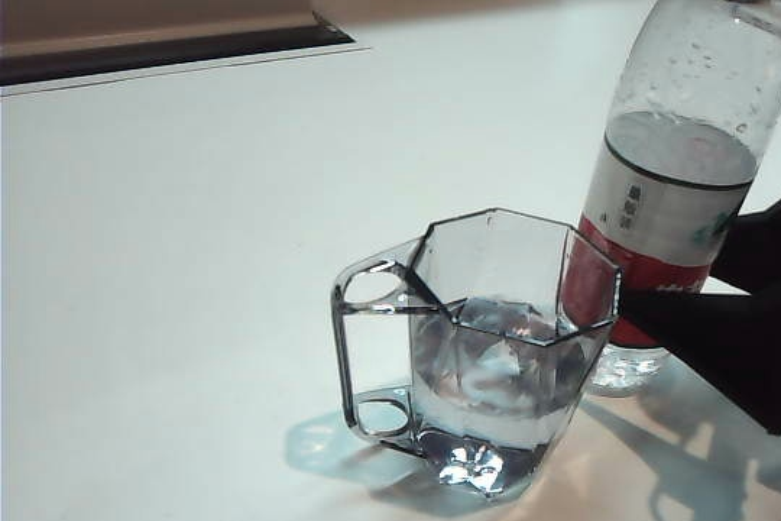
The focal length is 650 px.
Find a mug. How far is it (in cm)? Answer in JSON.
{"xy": [506, 294], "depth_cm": 28.7}
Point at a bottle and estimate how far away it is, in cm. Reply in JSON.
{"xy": [702, 87], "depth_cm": 23.8}
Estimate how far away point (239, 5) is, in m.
0.645
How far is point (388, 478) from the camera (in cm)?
28.8
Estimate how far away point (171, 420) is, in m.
0.295
